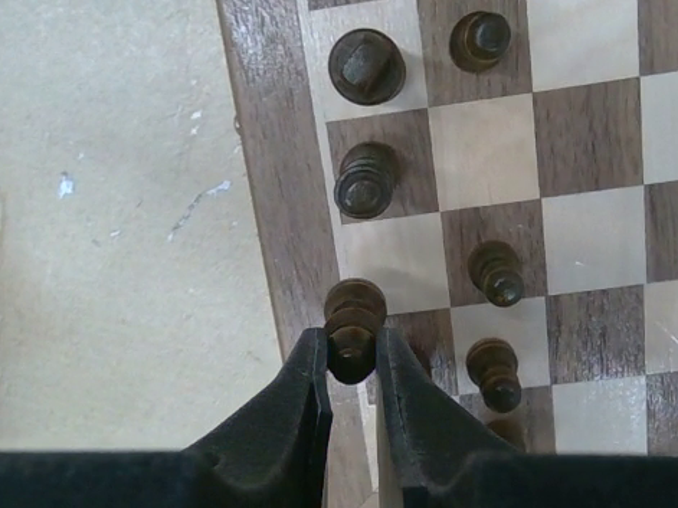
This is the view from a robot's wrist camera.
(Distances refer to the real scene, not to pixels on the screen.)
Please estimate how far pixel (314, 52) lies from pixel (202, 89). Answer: Looks like 48 mm.
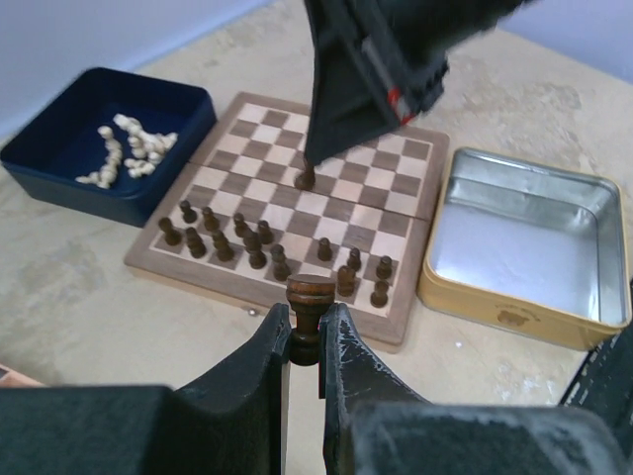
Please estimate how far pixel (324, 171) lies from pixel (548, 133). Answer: Looks like 321 mm.
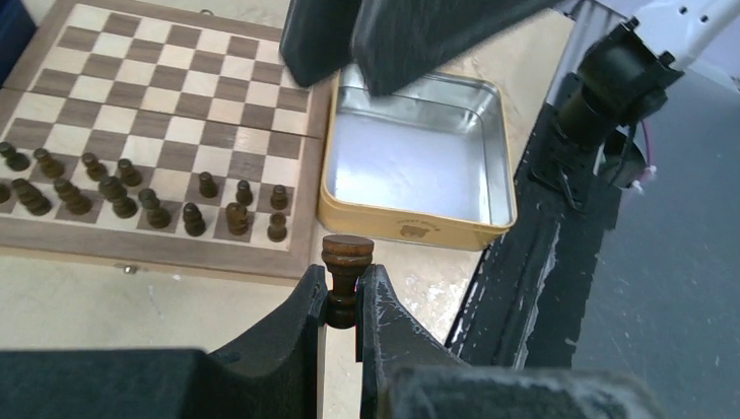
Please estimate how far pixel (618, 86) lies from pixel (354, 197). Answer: Looks like 282 mm.
